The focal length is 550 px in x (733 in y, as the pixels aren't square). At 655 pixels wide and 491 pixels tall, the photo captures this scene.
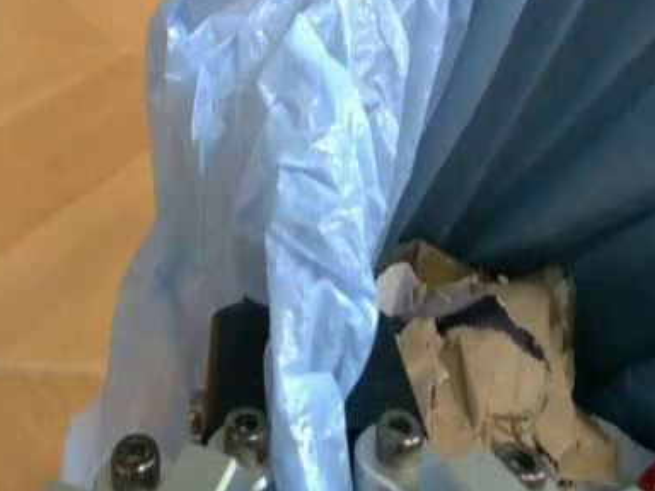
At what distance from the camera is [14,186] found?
570mm

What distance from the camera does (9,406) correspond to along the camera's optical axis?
45.1 centimetres

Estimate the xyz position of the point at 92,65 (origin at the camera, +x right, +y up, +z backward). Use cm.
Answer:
(-30.8, 17.8, -70.1)

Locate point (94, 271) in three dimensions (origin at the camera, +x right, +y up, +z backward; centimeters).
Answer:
(-24.1, -2.0, -54.6)

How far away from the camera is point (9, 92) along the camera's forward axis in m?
0.638

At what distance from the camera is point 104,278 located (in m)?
0.544

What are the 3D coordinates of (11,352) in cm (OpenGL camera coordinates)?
(-29.5, -7.4, -47.6)

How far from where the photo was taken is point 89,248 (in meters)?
0.559

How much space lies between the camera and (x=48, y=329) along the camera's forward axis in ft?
1.636

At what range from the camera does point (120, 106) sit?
2.215ft

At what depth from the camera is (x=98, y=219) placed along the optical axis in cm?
58.0

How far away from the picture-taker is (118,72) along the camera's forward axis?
0.707 meters
